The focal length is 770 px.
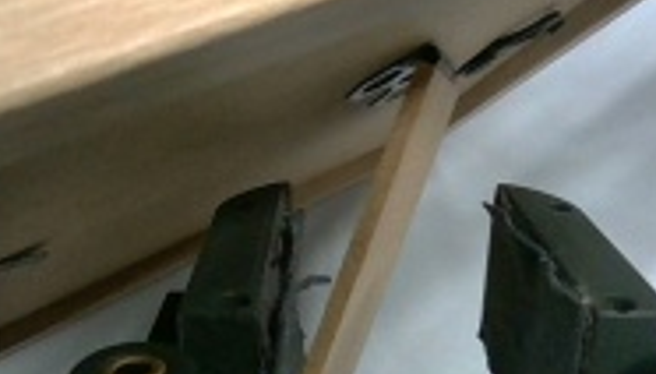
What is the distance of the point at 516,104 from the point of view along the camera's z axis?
0.693ft

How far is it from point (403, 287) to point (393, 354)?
0.02m

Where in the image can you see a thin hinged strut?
(368, 315)

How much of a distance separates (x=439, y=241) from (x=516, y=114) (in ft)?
0.17

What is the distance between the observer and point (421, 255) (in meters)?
0.17

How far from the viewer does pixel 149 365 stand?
0.07 meters

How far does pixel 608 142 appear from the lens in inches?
8.18

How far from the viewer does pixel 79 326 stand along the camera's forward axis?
5.81 inches

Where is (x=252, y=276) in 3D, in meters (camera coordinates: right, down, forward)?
(-0.008, 0.010, 0.081)

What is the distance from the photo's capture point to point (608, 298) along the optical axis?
7.8cm

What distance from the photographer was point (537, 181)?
195 millimetres

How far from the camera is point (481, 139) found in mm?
201

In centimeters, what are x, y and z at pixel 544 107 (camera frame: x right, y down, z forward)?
(6.0, -2.2, 21.2)
